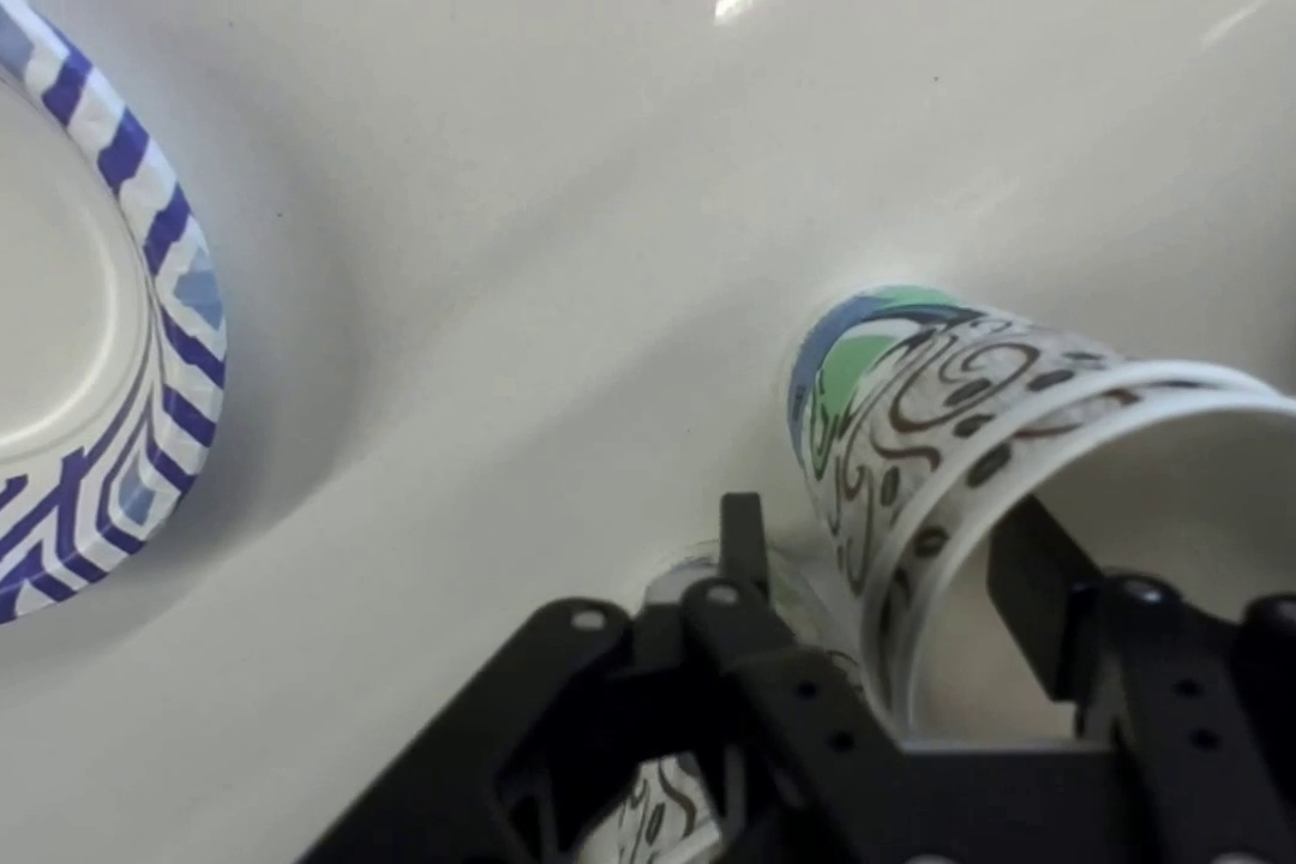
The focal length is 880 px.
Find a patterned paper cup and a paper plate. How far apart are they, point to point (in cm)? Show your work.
Patterned paper cup: pixel (951, 394), depth ~ 16.3 cm
Paper plate: pixel (87, 322), depth ~ 20.3 cm
Offset across the image ~ 19.0 cm
Depth offset = 20.3 - 16.3 = 4.0 cm
Total distance = sqrt(offset across the image**2 + depth offset**2) = sqrt(19.0**2 + 4.0**2) = 19.4 cm
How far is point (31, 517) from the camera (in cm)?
20.1
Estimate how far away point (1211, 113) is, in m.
0.240
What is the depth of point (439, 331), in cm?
22.3
